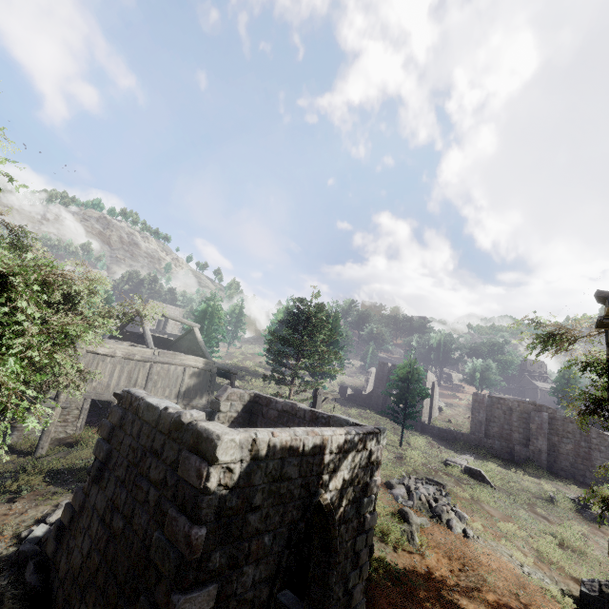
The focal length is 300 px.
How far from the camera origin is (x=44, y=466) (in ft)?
38.6

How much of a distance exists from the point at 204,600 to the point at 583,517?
2700 cm

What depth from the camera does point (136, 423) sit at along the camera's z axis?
6426mm

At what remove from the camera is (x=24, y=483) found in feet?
35.2

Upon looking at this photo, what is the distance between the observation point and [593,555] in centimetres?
1561

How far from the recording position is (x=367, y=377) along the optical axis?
154 ft

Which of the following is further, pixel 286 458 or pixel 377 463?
pixel 377 463

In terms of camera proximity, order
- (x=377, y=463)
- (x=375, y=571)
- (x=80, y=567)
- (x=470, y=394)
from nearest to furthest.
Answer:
(x=80, y=567)
(x=377, y=463)
(x=375, y=571)
(x=470, y=394)

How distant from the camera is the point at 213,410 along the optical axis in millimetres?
11320

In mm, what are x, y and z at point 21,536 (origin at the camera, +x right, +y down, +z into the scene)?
(-7953, 6510, 8555)

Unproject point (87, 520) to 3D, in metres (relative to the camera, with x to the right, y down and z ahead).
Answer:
(-4.70, 4.68, 6.58)

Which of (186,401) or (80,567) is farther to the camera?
(186,401)

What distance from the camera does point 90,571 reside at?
5.90 m

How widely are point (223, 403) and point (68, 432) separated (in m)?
11.8

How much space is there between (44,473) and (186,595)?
451 inches

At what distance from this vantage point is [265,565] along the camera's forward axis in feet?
17.9

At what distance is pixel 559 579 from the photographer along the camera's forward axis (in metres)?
13.1

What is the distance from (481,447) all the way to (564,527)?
48.9ft

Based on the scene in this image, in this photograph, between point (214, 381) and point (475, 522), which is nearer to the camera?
point (475, 522)

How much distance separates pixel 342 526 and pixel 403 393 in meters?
20.2

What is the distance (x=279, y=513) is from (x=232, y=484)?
4.77 ft

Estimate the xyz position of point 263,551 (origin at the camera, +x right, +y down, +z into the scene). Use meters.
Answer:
(-0.74, 4.39, 5.41)

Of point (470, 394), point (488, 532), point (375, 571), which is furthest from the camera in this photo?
point (470, 394)
